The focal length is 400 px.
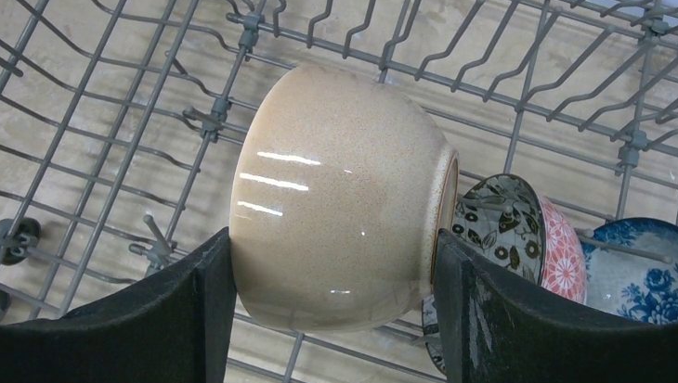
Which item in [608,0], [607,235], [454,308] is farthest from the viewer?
[608,0]

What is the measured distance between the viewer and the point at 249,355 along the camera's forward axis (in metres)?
0.292

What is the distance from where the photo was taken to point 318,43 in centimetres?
33.2

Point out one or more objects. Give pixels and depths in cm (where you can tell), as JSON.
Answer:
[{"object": "patterned bowl", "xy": [516, 226], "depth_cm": 26.0}, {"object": "blue floral bowl", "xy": [655, 272], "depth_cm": 24.9}, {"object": "grey wire dish rack", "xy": [125, 106]}, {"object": "beige bowl", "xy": [338, 198], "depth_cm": 12.5}]

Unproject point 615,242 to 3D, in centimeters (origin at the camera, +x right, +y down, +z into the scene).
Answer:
(17.6, 3.3, 25.4)

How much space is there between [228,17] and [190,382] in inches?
12.08

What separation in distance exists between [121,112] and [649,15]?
445 millimetres

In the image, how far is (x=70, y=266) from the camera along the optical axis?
29.6cm

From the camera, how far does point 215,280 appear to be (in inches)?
4.50

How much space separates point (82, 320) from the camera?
67mm

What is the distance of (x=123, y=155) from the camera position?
1.055 feet

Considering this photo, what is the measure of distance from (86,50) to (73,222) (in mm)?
148

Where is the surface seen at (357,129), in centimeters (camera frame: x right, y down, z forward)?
(0.6, -2.0, 13.3)

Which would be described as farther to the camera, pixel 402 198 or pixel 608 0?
pixel 608 0

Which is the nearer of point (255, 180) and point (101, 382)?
point (101, 382)

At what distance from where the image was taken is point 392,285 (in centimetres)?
13.1

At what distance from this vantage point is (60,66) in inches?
13.24

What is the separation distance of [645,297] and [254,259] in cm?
26.3
